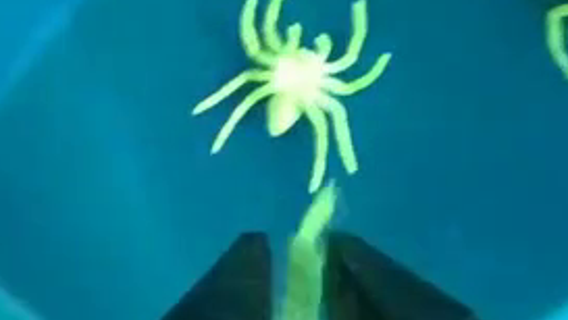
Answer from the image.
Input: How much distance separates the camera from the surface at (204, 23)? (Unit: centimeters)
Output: 11.8
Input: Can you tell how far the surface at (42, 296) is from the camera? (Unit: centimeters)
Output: 14.6
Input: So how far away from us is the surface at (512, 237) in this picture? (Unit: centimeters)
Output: 12.7
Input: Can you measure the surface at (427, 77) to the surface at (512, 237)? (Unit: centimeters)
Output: 3.5
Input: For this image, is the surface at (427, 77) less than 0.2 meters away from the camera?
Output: yes
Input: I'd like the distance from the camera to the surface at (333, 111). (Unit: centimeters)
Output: 12.2
